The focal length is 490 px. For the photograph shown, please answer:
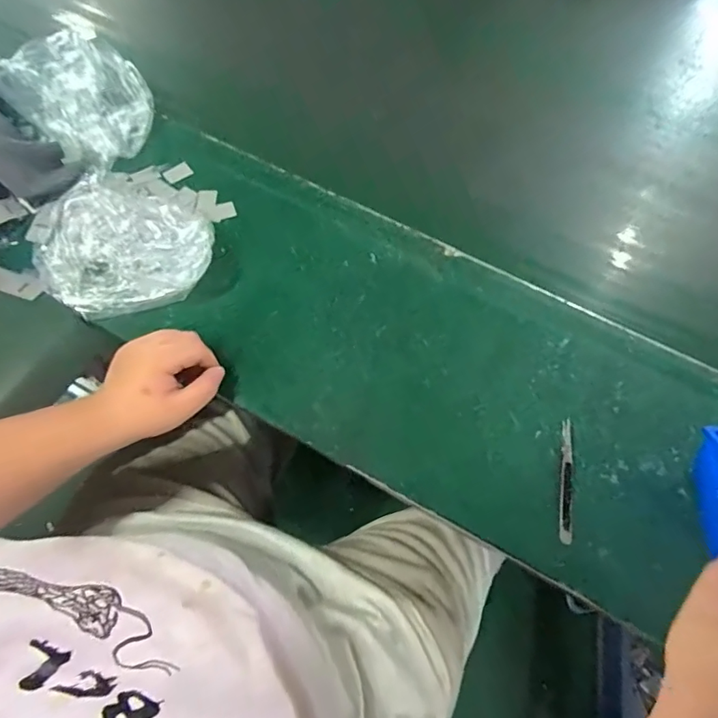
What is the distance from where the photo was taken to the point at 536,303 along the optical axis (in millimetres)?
563

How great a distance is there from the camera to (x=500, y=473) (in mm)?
477

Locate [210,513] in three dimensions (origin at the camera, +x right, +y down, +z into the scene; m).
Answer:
(-0.169, 0.176, 0.558)

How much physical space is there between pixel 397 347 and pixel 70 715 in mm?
392

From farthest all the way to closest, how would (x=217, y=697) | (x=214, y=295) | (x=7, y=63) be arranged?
(x=7, y=63), (x=214, y=295), (x=217, y=697)

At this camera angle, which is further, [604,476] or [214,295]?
[214,295]

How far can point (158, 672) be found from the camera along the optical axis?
0.290m

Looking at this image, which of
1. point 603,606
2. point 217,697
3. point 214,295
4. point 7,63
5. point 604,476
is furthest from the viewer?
point 7,63

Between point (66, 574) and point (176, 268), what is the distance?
0.992 ft

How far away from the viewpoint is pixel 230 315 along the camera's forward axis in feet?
1.758

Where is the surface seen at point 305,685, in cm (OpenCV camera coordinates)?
(-4.1, 25.1, 37.6)

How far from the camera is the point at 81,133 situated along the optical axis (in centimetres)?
61.4

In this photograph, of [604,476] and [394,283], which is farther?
[394,283]

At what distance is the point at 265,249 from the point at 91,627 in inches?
16.17

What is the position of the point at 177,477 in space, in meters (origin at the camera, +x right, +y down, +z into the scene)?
(-0.230, 0.150, 0.622)

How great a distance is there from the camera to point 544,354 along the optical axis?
0.533 metres

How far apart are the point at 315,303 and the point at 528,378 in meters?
0.245

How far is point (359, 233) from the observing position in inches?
23.32

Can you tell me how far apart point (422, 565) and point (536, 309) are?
331 mm

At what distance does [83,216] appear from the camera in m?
0.545

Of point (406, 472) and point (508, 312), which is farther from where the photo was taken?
point (508, 312)

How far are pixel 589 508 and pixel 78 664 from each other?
0.424 m

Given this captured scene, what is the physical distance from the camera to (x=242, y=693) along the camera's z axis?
0.309 metres
